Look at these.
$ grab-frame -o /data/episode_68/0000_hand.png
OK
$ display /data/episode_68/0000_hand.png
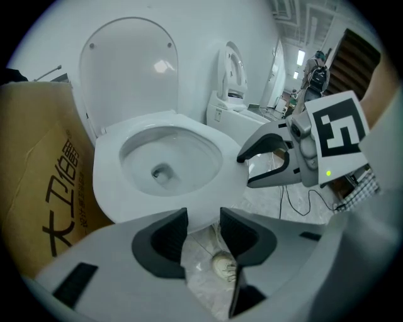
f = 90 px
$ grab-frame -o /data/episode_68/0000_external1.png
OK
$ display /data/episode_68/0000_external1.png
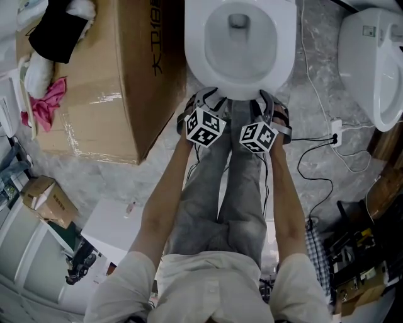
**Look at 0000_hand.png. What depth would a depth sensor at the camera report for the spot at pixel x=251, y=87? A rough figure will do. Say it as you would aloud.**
one hundred thirty-two centimetres

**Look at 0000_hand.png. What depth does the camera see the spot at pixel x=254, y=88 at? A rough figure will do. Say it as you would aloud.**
one hundred forty-two centimetres

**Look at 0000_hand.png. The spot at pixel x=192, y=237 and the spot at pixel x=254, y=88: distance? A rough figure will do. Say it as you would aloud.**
two hundred thirty-three centimetres

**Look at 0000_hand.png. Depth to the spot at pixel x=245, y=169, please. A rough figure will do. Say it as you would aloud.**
sixteen centimetres

